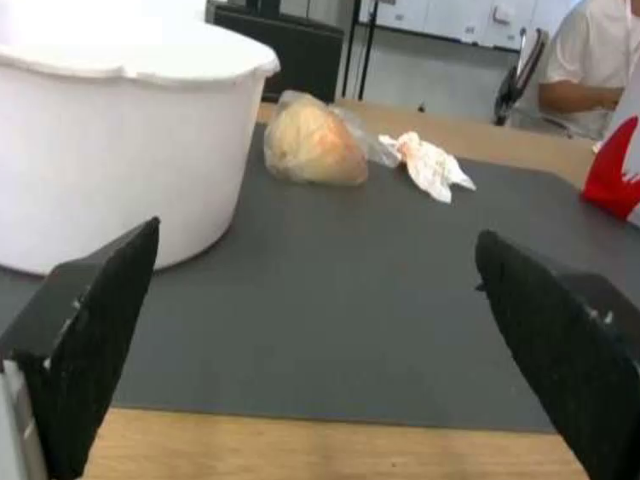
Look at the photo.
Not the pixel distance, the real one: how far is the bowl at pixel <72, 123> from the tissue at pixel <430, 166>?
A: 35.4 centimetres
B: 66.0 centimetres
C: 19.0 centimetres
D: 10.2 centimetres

A

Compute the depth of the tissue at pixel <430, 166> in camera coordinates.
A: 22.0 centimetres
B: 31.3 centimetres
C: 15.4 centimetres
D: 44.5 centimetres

D

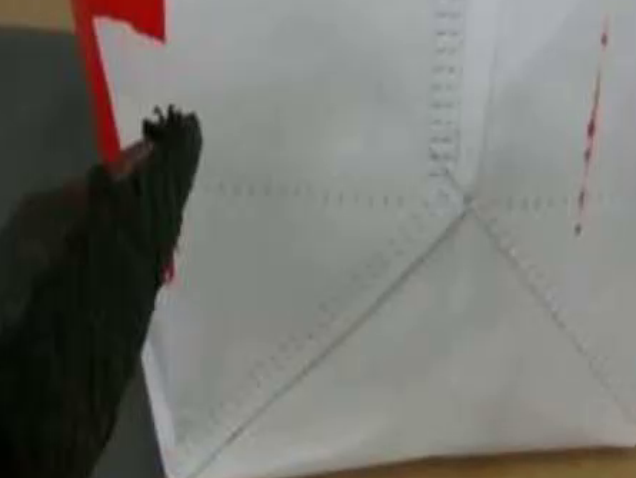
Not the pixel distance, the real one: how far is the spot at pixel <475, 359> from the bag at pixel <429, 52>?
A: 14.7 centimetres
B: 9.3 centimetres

B

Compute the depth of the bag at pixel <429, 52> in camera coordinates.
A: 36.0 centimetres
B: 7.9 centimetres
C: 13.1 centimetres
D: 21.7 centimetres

D

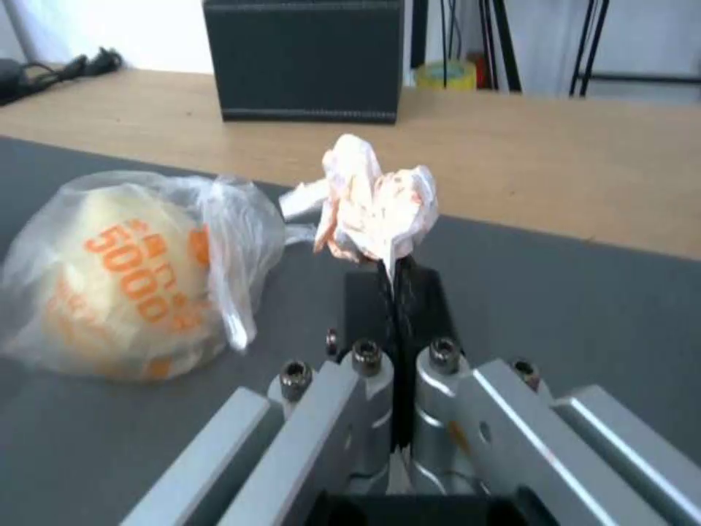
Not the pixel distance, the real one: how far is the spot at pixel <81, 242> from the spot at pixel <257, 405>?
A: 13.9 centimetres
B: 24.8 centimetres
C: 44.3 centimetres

A

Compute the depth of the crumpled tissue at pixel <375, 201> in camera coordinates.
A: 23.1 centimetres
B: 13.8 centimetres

B

